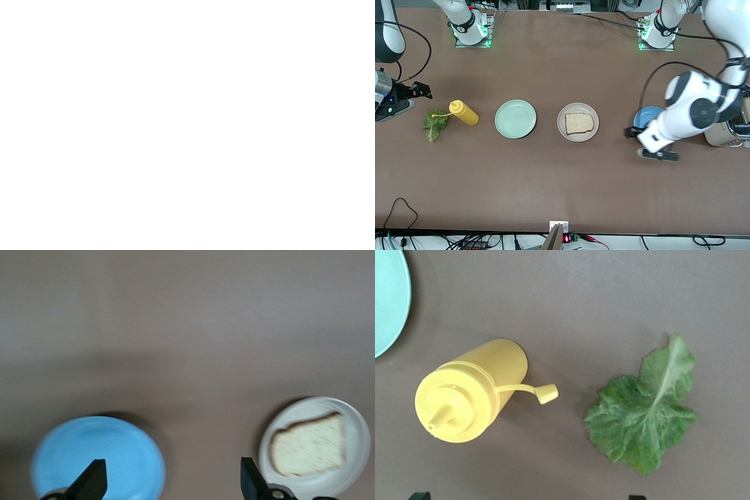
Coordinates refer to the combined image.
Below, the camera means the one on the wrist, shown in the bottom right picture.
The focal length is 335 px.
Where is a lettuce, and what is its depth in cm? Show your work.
Location: (642, 419)
Endpoints: (599, 450), (693, 380)
Apparent span = √((693 - 599)² + (450 - 380)²) = 117 px
True span ≈ 14.0 cm
Depth = focal length × true span / apparent span = 335 × 14.0 / 117 = 40.1 cm
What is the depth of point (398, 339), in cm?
42.4
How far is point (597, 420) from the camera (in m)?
0.409
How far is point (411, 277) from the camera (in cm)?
40.2
